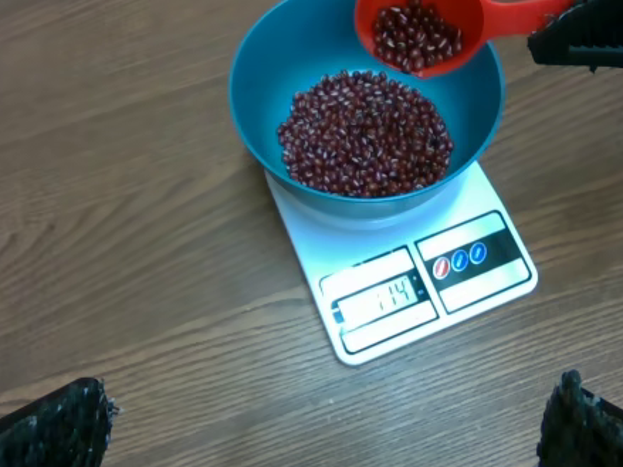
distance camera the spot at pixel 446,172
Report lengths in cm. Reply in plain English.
The camera sees the spot at pixel 446,172 at a depth of 31.2cm.

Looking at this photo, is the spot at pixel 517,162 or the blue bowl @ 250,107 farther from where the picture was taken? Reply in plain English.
Between the spot at pixel 517,162 and the blue bowl @ 250,107, the greater distance from the camera belongs to the spot at pixel 517,162.

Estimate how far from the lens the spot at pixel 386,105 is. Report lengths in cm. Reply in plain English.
The camera is separated from the spot at pixel 386,105 by 34.1cm.

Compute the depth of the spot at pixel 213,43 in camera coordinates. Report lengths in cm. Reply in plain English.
The spot at pixel 213,43 appears at a camera distance of 43.9cm.

